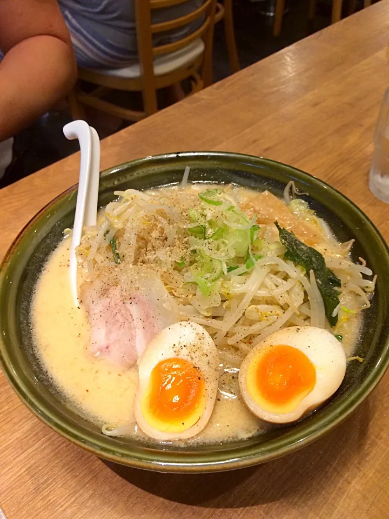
How far off is the green leafy vegetable seen at [315, 266] from the halved soft-boiled egg seen at [177, 383]?
A. 3.6 in B. 2.1 in
A.
farther from camera: point [50, 446] or the white plastic spoon?
A. the white plastic spoon B. point [50, 446]
A.
the depth at the halved soft-boiled egg seen at [177, 383]?
A. 7.4 in B. 11.2 in
B.
Range to the green leafy vegetable seen at [315, 266]?
A. 6.7 in B. 23.4 in C. 12.6 in D. 3.6 in
C.
Guess how far point [208, 376] is from the lens.
A. 8.0 in B. 11.5 in
B.
From the viewpoint of this shot, is point [293, 423] under 20 in away?
A. Yes B. No
A.
